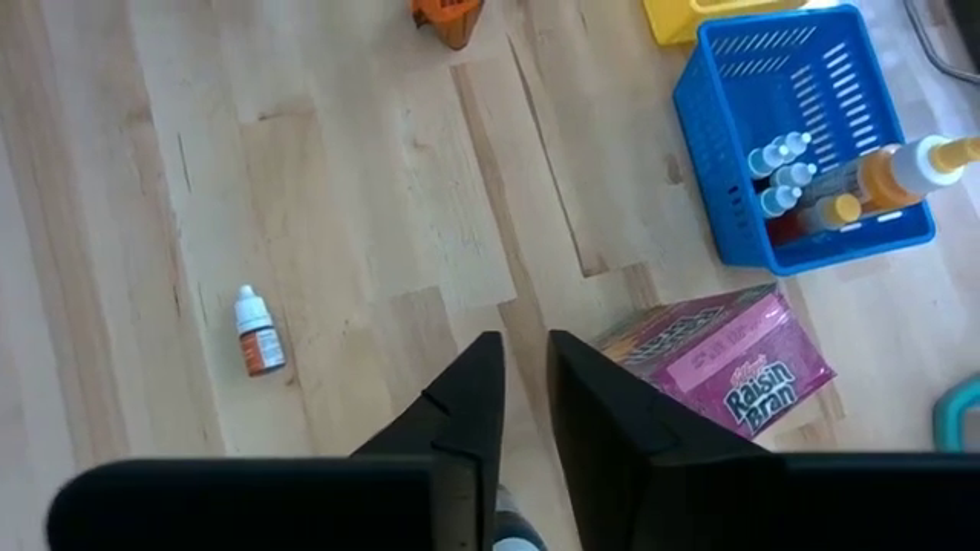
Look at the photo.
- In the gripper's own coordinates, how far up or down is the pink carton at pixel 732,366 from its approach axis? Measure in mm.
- Down by 40 millimetres.
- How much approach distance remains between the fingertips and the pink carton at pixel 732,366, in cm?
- 6.2 centimetres.
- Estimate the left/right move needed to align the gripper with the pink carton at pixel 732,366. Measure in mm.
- Right by 79 millimetres.
